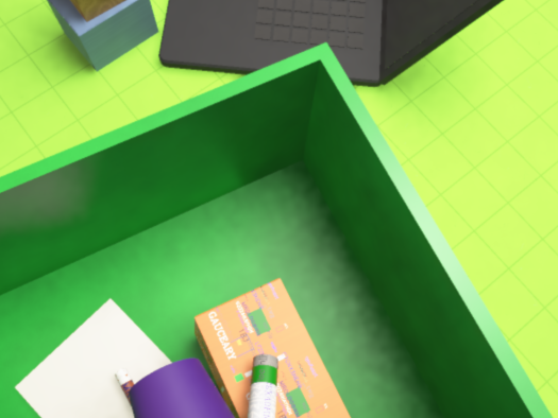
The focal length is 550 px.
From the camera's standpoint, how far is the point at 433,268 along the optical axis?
13.61 inches

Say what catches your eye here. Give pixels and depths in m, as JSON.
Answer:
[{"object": "tile", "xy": [93, 387], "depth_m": 0.455}, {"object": "block", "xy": [106, 27], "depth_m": 0.518}, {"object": "box", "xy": [299, 377], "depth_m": 0.392}, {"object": "battery", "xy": [263, 404], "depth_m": 0.355}]

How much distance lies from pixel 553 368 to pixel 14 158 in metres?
0.53

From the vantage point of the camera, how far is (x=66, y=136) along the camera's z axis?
1.755 ft

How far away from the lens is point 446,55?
57.8cm

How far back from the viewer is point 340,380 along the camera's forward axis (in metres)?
0.47

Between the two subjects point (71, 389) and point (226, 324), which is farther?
point (71, 389)

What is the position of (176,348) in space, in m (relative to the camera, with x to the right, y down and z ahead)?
(-0.088, 0.121, 0.470)

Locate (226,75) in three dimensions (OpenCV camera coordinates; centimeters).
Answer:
(-5.3, -13.6, 56.2)

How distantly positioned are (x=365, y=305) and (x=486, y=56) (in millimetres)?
298

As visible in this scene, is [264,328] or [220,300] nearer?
[264,328]

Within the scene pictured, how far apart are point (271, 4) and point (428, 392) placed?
40.9 centimetres

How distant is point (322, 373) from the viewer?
0.40 metres

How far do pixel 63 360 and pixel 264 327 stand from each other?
187 mm

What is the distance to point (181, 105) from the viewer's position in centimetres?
35.9

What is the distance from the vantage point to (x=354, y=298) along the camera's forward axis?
0.49m

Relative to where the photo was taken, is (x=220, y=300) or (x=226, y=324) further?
(x=220, y=300)

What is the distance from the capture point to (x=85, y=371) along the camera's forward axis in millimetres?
459
